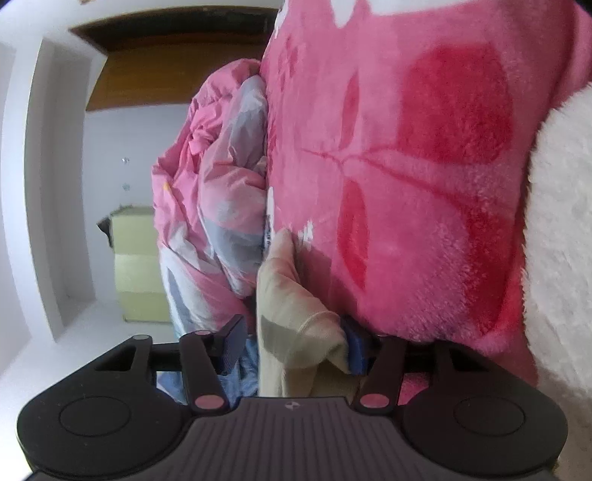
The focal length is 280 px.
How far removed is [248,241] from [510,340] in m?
0.59

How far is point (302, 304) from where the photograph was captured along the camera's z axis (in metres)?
0.14

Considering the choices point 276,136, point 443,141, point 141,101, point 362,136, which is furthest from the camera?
point 141,101

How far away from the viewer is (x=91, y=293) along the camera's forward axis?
261.6 centimetres

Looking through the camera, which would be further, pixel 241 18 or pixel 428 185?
pixel 241 18

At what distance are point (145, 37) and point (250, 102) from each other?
2.49 metres

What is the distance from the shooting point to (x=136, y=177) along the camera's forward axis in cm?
243.8

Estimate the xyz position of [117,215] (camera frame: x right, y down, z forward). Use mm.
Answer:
(-1582, -239, 2156)

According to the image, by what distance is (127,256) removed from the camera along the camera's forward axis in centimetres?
223.9

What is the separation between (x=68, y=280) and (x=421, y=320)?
365.7 cm

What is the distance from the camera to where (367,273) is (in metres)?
0.12

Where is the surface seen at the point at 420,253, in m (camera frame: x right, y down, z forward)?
(0.043, 0.004, 0.092)

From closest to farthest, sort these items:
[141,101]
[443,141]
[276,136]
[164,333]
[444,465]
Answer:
[444,465] → [443,141] → [276,136] → [141,101] → [164,333]

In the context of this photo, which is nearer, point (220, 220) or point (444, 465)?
point (444, 465)

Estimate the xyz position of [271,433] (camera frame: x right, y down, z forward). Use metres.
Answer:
(-0.005, 0.038, 0.046)

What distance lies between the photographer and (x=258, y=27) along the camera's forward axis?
216.1 cm

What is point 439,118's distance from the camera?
0.08 meters

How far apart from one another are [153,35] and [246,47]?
0.97 meters

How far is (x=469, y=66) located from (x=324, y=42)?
175 mm

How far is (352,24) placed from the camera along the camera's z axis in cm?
12.8

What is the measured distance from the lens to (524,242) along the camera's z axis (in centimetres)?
7.1

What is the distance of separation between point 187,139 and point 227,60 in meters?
1.69

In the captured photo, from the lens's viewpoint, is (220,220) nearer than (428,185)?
No
